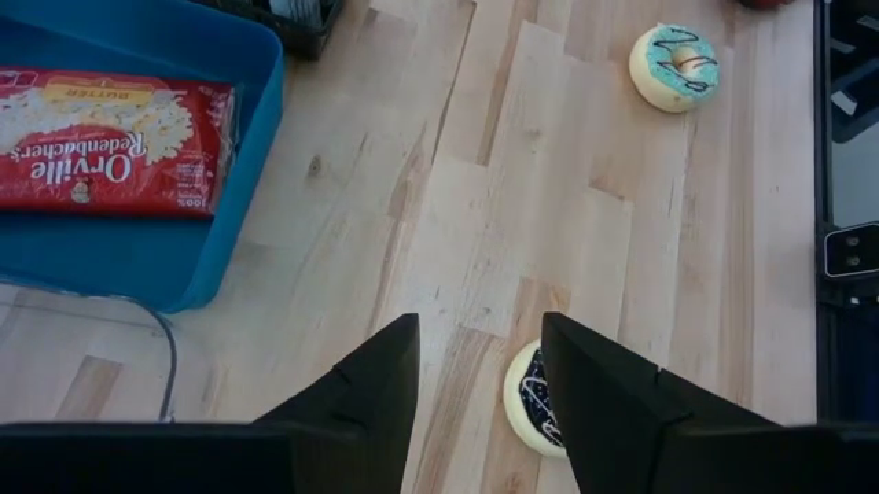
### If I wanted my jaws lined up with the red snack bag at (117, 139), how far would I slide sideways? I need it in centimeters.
21.7 centimeters to the left.

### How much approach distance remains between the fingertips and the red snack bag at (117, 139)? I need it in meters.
0.189 meters.

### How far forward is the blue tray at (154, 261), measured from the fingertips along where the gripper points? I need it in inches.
6.9 inches.

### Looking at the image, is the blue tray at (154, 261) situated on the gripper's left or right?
Left.

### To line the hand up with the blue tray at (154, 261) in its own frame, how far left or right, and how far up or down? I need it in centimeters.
20.2 centimeters to the left; 5.1 centimeters down.

